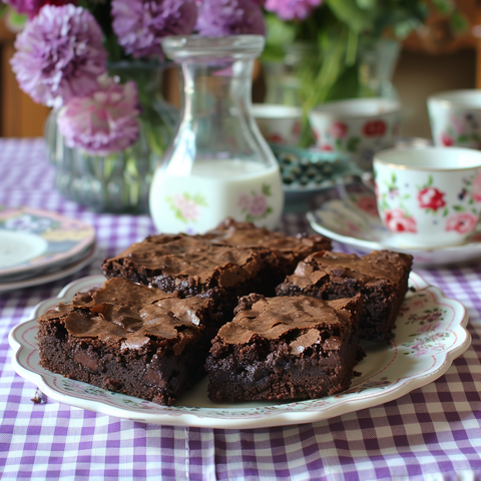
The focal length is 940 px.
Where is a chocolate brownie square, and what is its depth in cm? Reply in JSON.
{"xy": [196, 269], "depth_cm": 61.1}
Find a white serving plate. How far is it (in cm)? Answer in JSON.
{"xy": [193, 409], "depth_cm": 51.1}
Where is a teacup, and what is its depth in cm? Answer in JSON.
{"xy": [357, 127], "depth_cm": 90.6}
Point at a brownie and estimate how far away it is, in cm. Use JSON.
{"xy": [129, 339], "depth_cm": 52.5}
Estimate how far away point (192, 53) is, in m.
0.710
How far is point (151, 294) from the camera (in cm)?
58.4
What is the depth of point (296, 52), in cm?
100.0
